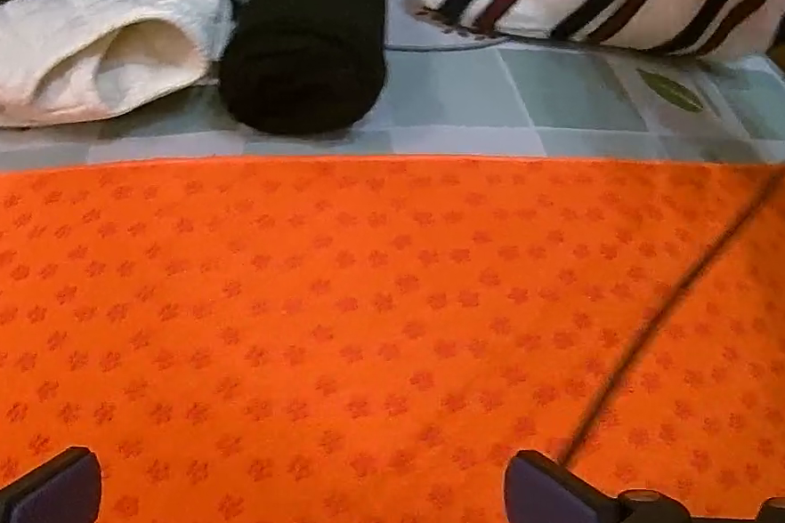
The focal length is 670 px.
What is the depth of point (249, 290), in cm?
34.3
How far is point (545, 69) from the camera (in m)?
0.469
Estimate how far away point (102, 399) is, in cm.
30.4
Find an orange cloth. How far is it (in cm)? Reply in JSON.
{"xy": [303, 364], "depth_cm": 31.7}
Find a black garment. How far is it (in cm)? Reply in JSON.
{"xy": [303, 62], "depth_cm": 37.3}
